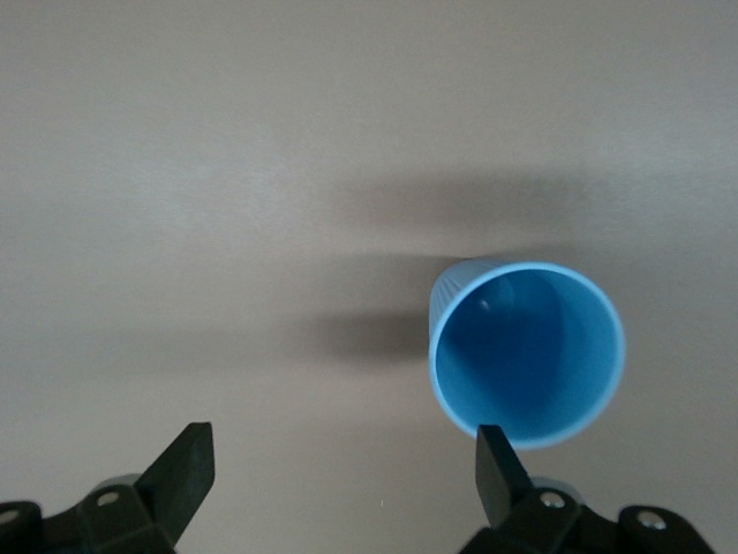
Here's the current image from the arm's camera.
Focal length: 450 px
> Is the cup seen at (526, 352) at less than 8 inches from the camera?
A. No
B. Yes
A. No
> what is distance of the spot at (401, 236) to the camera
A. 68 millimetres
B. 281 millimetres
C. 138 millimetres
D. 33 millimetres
B. 281 millimetres
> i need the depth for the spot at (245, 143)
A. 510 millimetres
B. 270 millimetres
B. 270 millimetres
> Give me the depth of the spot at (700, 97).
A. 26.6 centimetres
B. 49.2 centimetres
A. 26.6 centimetres
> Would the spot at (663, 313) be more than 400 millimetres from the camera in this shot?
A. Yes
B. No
B. No
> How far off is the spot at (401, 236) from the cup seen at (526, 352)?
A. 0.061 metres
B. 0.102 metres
B. 0.102 metres
